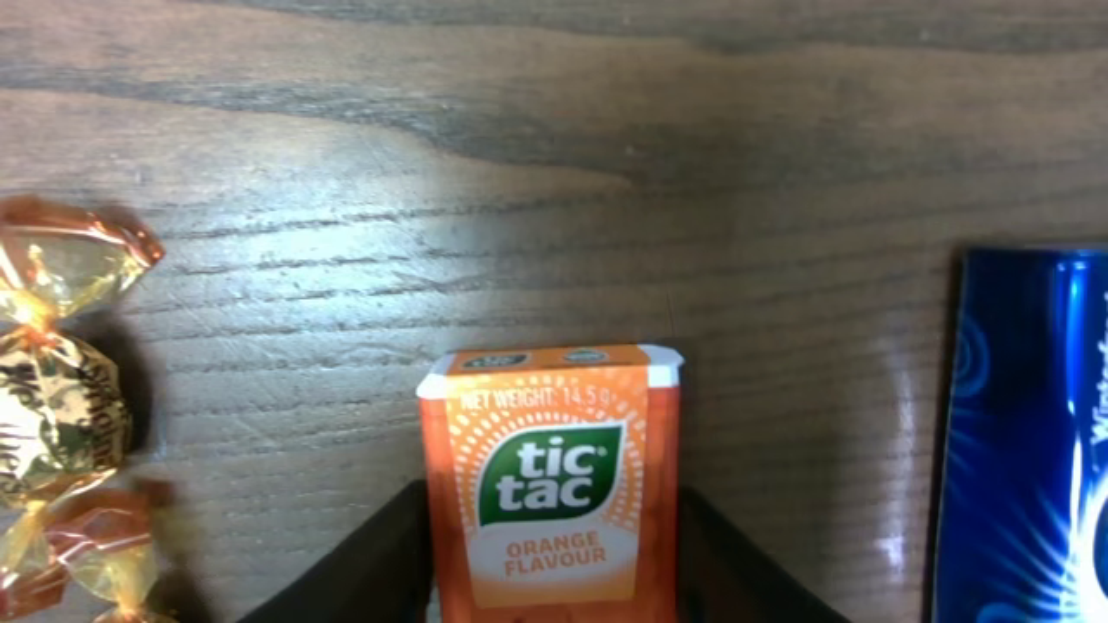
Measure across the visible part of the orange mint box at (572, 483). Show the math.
True span ≈ 3.6 cm
Edge pixels: (430, 483), (676, 483)
Span in the image = 676 − 430 = 246 px
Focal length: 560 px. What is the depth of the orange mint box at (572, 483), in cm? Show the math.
Distance = focal length × true span / span in the image = 560 × 3.6 / 246 = 8.2 cm
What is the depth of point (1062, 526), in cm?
7.7
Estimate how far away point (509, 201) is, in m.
0.093
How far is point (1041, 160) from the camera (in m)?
0.097
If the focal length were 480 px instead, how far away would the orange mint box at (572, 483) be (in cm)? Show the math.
Distance = focal length × true span / span in the image = 480 × 3.6 / 246 = 7.0 cm
